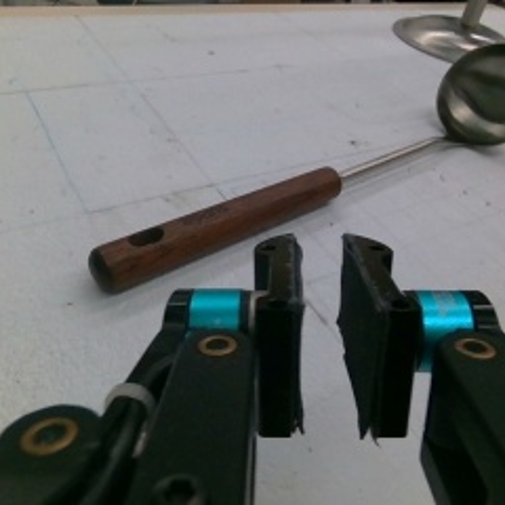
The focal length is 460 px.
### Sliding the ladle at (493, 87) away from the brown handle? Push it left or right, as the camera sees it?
Right.

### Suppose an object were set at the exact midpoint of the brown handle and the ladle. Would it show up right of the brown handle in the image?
Yes.

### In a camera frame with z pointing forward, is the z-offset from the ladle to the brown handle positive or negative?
Negative.

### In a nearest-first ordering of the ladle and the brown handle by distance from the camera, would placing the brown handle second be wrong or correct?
Wrong.

